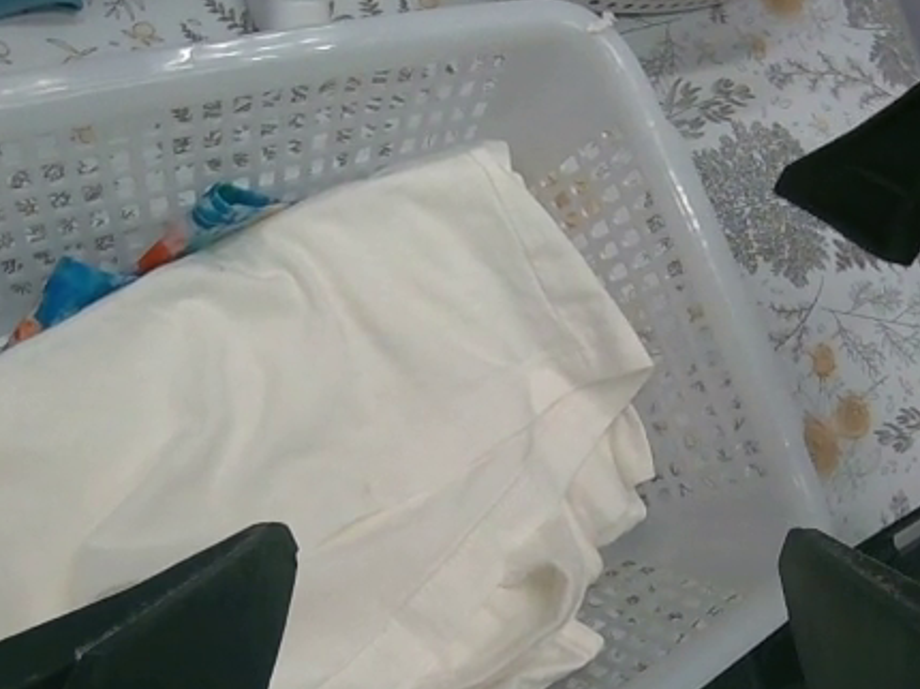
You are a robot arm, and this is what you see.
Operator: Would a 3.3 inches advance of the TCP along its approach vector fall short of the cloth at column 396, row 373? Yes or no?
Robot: yes
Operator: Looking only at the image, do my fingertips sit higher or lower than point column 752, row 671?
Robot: higher
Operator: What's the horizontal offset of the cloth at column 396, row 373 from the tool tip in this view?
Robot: left 2.3 inches
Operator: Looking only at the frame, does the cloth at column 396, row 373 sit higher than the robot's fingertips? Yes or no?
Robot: yes
